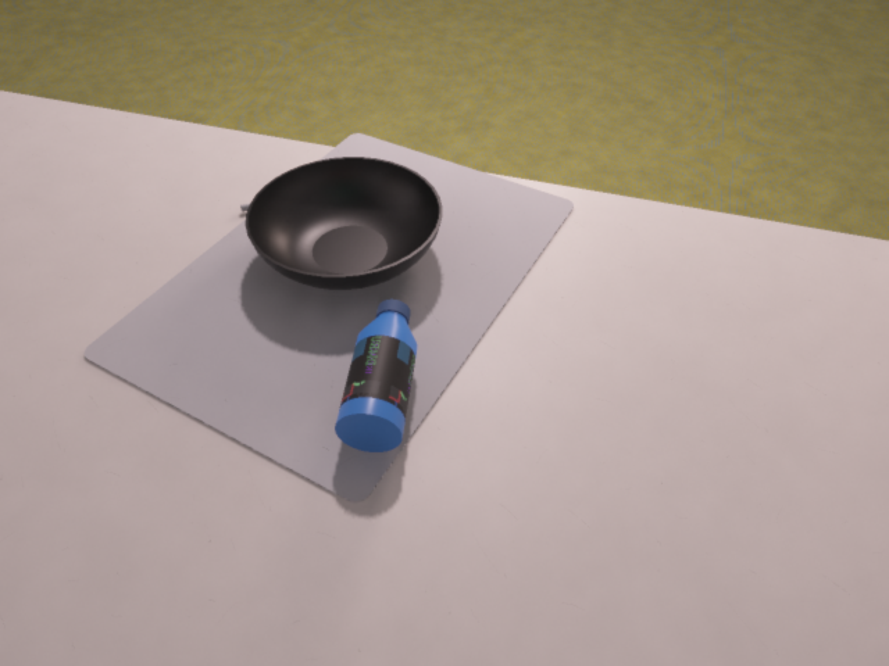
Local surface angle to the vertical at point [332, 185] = 38°
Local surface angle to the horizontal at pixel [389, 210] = 34°
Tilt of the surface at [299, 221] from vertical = 56°
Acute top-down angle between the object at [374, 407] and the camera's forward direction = 5°
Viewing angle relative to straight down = 43°
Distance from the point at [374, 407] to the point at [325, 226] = 29 centimetres
